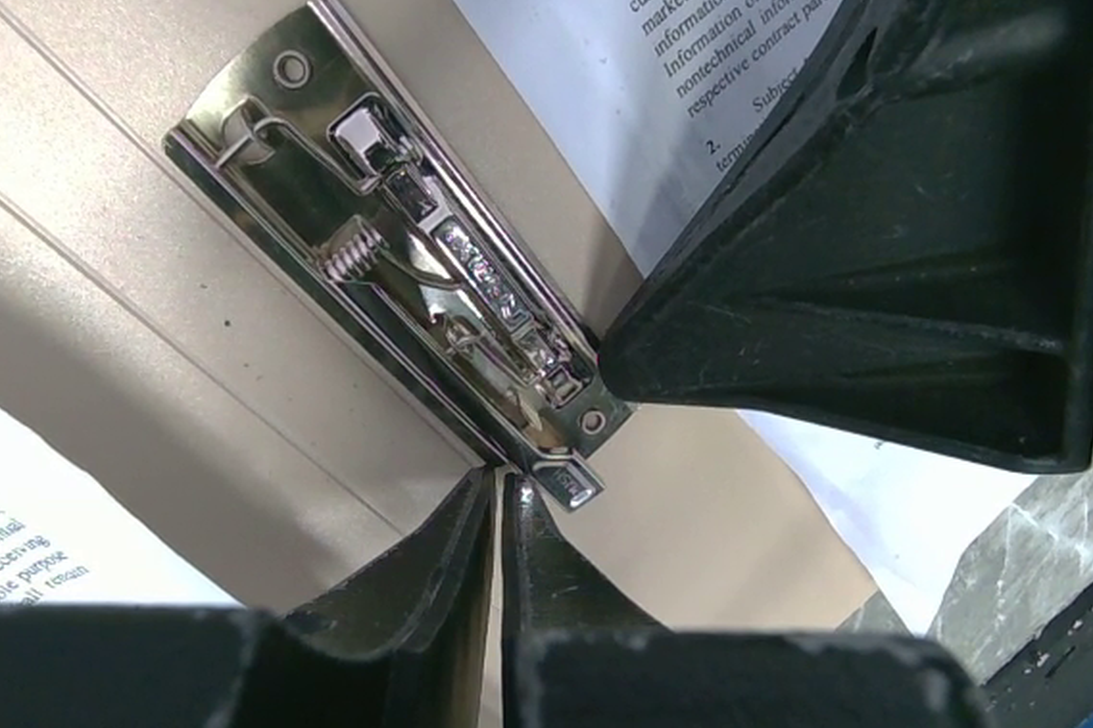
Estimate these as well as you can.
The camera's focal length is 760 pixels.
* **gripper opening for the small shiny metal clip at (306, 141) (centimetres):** 3.4
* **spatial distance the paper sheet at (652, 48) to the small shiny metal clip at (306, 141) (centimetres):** 6.2
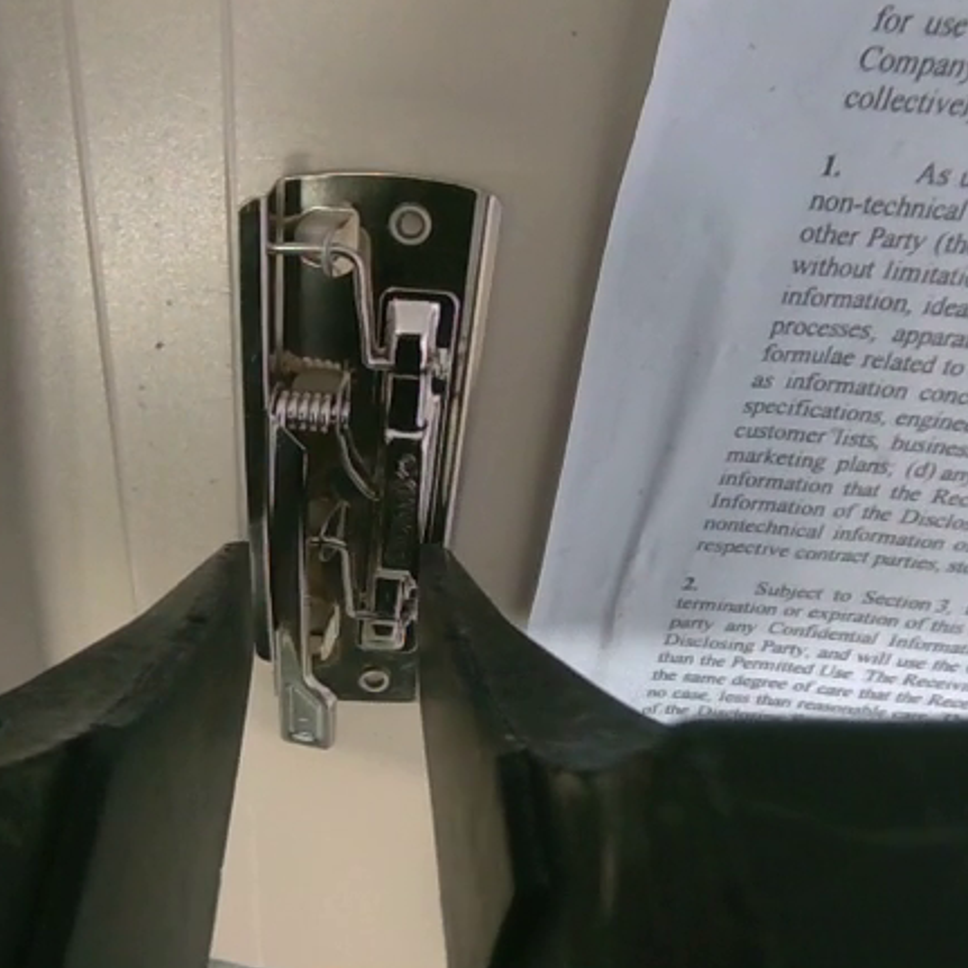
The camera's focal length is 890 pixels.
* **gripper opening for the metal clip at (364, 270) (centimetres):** 3.3
